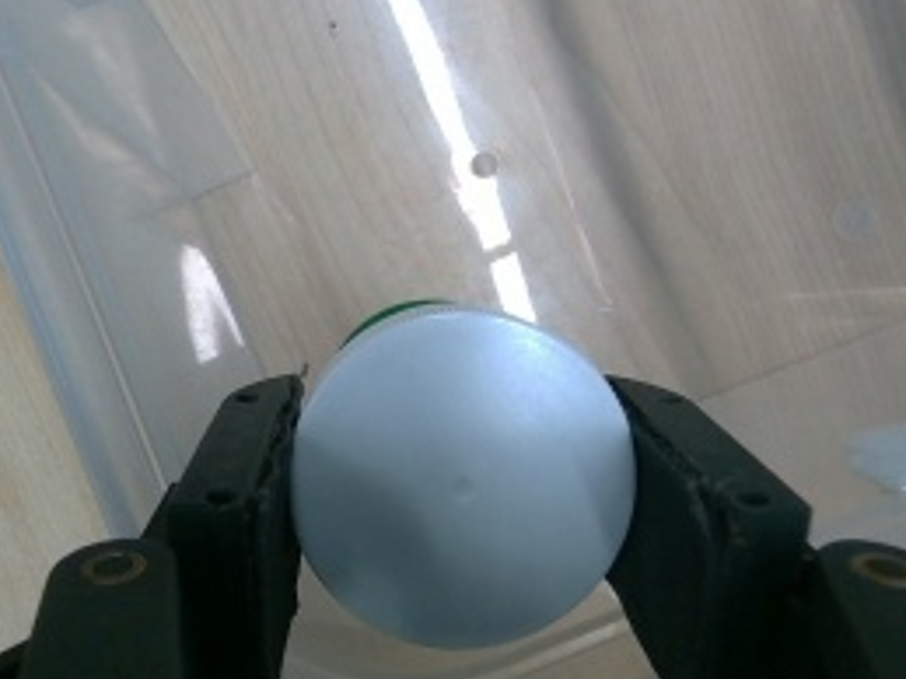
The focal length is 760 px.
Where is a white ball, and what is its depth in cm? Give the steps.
Position in the image: (463, 470)
Edge pixels: (292, 477), (634, 477)
Size in pixels = 634 - 292 = 342 px
Actual size ≈ 3.9 cm
Depth = focal length · actual size / size in pixels = 760 · 3.9 / 342 = 8.7 cm
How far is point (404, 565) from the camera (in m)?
0.086
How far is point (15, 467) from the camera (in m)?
0.184
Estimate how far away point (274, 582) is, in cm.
7.9
